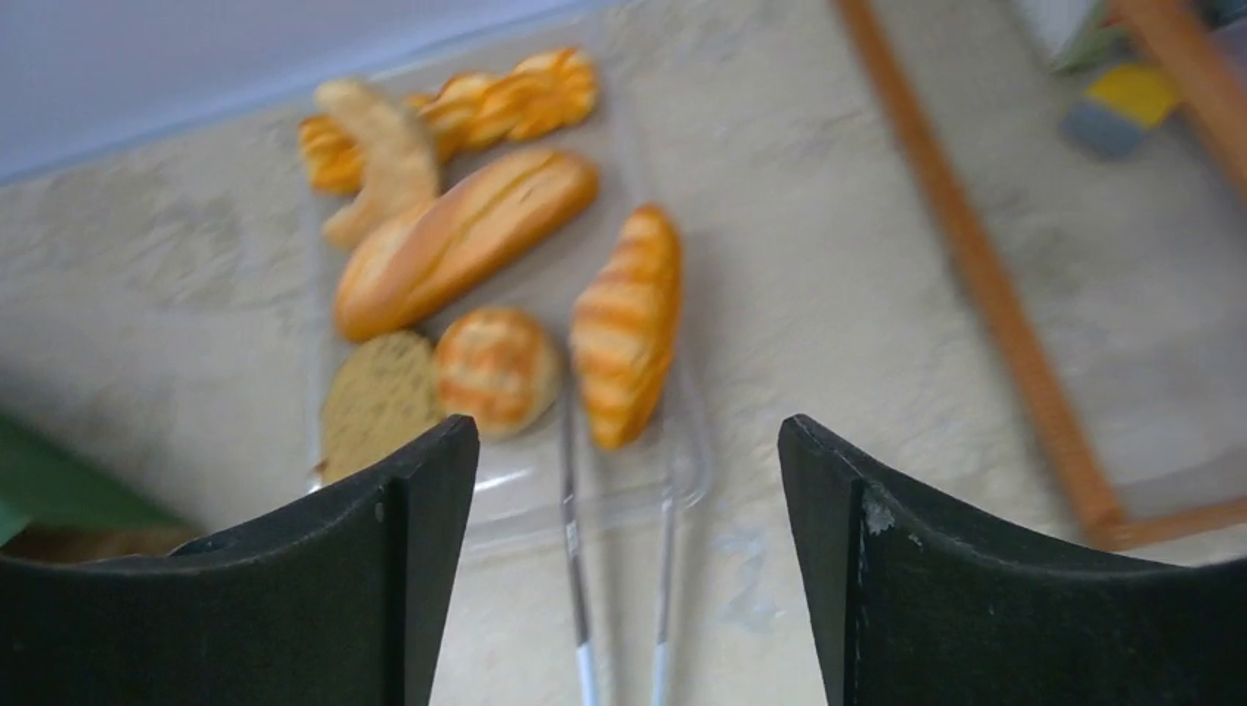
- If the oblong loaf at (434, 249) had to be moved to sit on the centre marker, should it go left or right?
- Right
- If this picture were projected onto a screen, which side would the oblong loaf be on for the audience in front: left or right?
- Left
